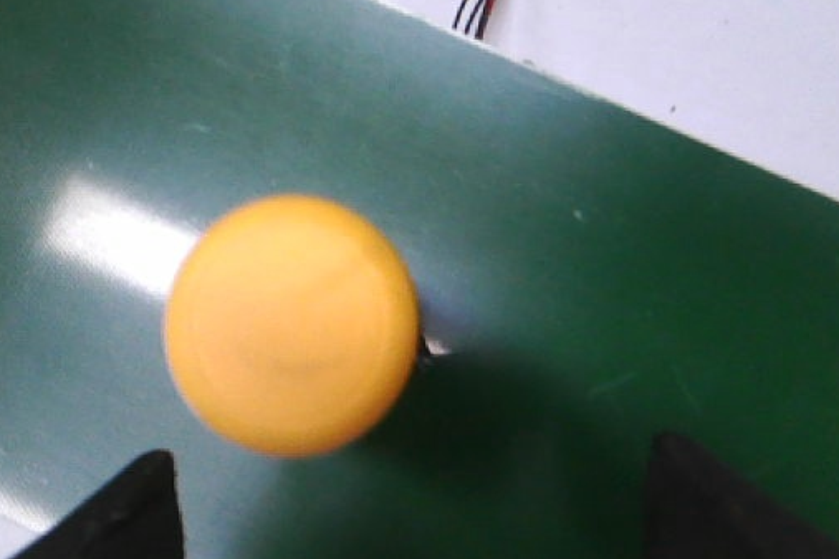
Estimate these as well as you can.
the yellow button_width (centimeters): 3.4
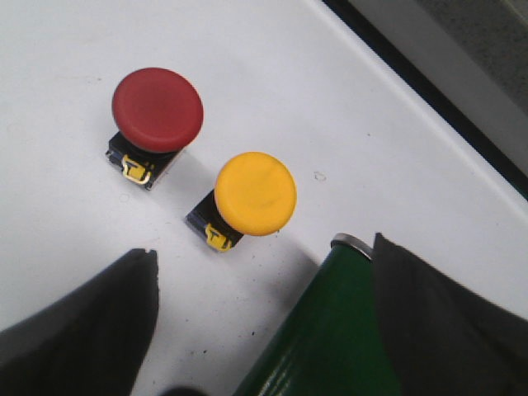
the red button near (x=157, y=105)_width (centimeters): 3.7
